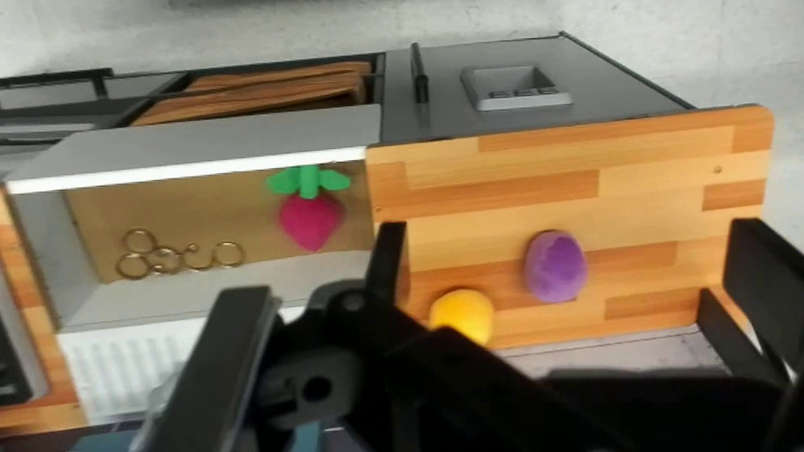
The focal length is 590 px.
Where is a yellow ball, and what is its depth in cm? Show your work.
Pixel: (462, 308)
Opposite edges: (434, 303), (492, 322)
Apparent size = √((492 - 434)² + (322 - 303)²) = 61 px
Actual size ≈ 6.2 cm
Depth = focal length · actual size / apparent size = 590 · 6.2 / 61 = 60.0 cm
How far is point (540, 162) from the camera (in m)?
0.569
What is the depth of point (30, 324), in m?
0.581
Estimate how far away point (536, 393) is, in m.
0.084
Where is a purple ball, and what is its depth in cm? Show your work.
Pixel: (555, 259)
Opposite edges: (555, 231), (555, 302)
Apparent size = 302 - 231 = 71 px
Actual size ≈ 7.0 cm
Depth = focal length · actual size / apparent size = 590 · 7.0 / 71 = 58.2 cm
